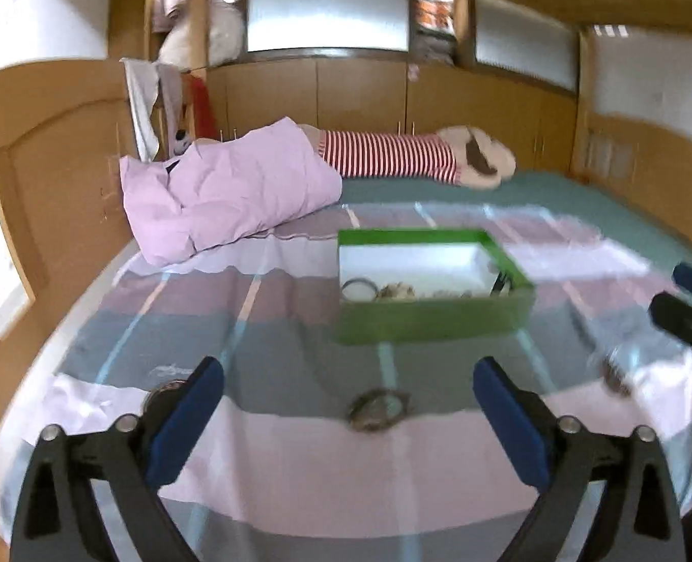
1. From the camera, how far is the spot at <155, 203>?
55.1 centimetres
2. Is the distance from the camera to the spot at <506, 244> greater than the distance to the spot at <387, 353>? Write 1 for yes and 0 for no.
1
3. Distance of the spot at <225, 123> from the lens?
112.4 centimetres
4. which of the spot at <579, 172> and the spot at <550, 273> does the camera see from farther away
The spot at <579, 172>
5. Estimate the distance from the camera to the spot at <207, 213>.
58.0 centimetres
